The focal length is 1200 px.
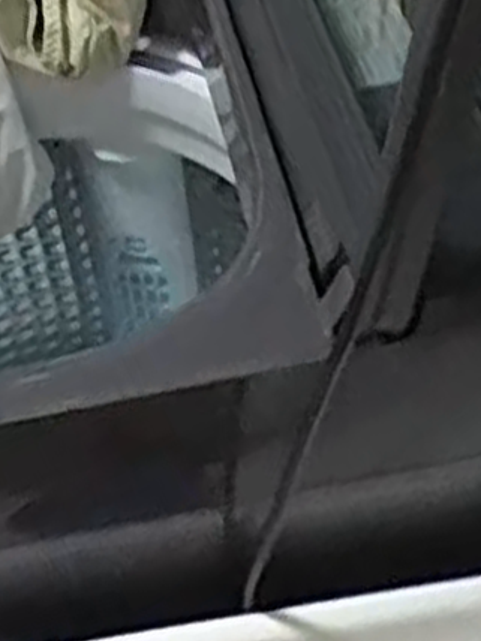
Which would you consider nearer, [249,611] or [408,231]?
[408,231]

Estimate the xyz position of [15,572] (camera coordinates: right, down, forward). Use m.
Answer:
(-0.123, 0.139, 0.649)

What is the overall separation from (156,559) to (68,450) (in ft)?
0.263

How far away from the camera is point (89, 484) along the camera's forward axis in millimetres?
687

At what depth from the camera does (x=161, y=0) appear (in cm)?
90.3

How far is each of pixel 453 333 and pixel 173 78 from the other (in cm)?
44.8

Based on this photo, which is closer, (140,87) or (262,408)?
(262,408)

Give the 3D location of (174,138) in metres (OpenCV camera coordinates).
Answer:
(-0.056, -0.153, 1.007)

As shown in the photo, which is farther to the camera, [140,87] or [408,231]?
[140,87]

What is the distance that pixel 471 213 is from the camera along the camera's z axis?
525 millimetres

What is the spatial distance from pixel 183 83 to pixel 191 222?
0.578ft

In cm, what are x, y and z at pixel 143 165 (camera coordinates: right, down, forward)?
(-8.5, -13.5, 103.8)

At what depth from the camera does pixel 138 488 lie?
0.696m

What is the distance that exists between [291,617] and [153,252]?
0.552 meters

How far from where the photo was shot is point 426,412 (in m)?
0.604

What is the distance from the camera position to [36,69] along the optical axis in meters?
0.948

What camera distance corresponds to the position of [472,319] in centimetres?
57.2

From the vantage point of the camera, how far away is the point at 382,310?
0.552m

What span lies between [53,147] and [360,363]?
0.563 m

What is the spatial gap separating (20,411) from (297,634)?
192 mm

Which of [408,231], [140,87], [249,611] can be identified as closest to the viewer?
[408,231]

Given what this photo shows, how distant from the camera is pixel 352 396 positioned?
0.587 metres

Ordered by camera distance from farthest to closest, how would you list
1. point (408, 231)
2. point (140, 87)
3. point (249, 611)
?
point (140, 87), point (249, 611), point (408, 231)
